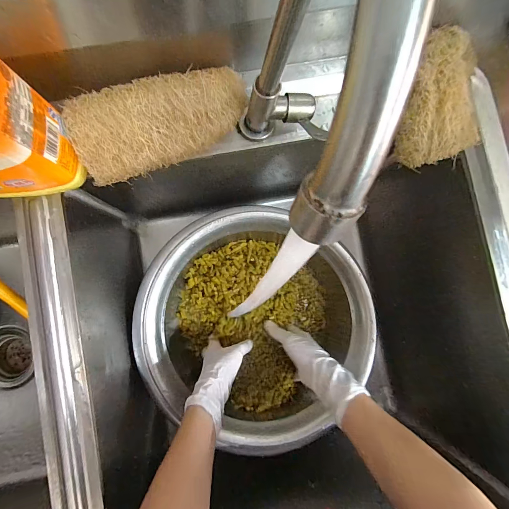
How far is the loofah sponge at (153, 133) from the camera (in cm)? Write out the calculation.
Endpoints: (73, 146), (249, 98)
True size ≈ 16.9 cm
Size in pixels = √((249 - 73)² + (146 - 98)²) = 182 px
Focal length ≈ 300 px
Distance from the camera = focal length × true size / size in pixels = 300 × 16.9 / 182 = 27.9 cm
